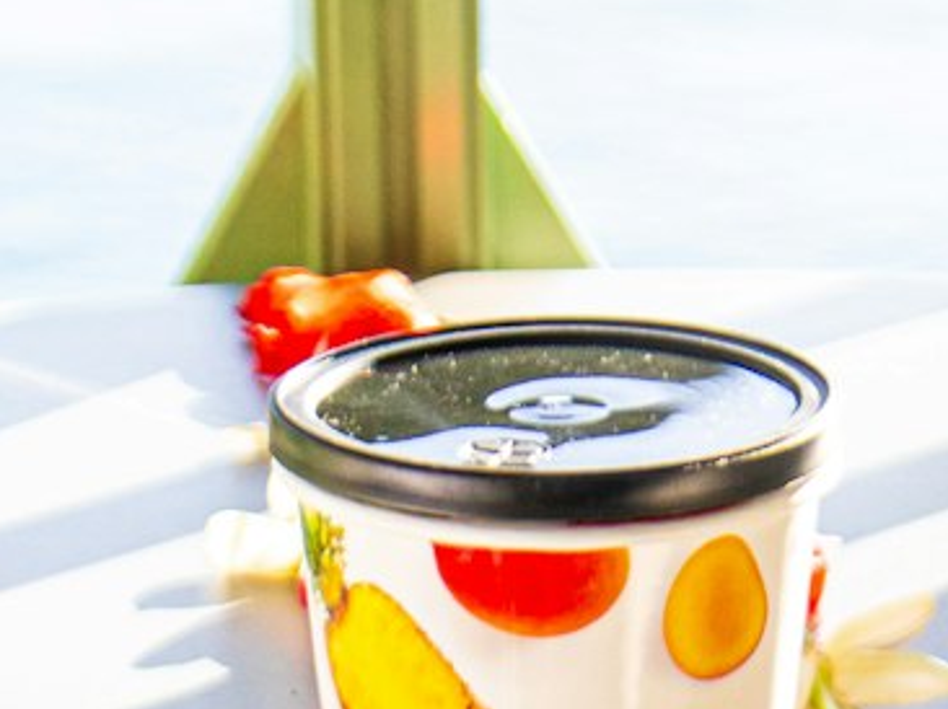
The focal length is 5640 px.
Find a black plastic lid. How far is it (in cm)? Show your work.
Position in the image: (553, 420)
Opposite edges: (270, 423), (822, 420)
Span in pixels = sqrt((822 - 270)^2 + (423 - 420)^2) = 552 px
Actual span ≈ 9.0 cm
Distance from the camera = focal length * actual span / span in pixels = 5640 * 9.0 / 552 = 92.0 cm
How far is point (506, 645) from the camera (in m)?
0.900
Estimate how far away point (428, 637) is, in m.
0.905
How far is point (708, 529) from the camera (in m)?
0.901
